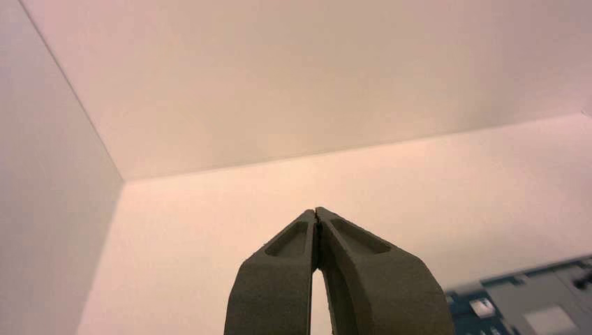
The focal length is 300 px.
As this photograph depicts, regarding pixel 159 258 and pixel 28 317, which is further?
pixel 159 258

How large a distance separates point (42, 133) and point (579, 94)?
1.072 m

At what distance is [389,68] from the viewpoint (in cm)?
57.1

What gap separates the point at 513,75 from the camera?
2.081 feet

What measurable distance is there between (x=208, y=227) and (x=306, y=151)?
26.6 centimetres

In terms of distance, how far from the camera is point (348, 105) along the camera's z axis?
0.613 meters

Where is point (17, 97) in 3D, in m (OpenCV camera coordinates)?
(-0.358, -0.092, 0.387)

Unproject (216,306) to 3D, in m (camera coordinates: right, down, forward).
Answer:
(-0.118, 0.206, 0.449)

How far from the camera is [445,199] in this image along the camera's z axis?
579 mm

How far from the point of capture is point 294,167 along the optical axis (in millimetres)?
652

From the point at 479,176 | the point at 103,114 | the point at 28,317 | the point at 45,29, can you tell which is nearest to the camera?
the point at 28,317

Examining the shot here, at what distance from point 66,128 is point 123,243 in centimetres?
21.2

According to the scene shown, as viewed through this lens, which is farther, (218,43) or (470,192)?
(470,192)

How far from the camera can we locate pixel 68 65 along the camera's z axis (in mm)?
474

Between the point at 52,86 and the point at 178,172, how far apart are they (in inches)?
10.39

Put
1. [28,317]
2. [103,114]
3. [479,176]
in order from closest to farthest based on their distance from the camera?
[28,317]
[103,114]
[479,176]

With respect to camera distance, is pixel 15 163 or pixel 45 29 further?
pixel 45 29

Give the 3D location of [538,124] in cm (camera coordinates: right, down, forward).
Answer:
(59.5, -10.8, 73.2)

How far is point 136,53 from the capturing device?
478 millimetres

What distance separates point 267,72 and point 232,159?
0.683ft

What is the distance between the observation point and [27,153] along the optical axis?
390mm

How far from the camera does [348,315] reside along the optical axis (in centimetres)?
10.1

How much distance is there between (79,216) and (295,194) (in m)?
0.364
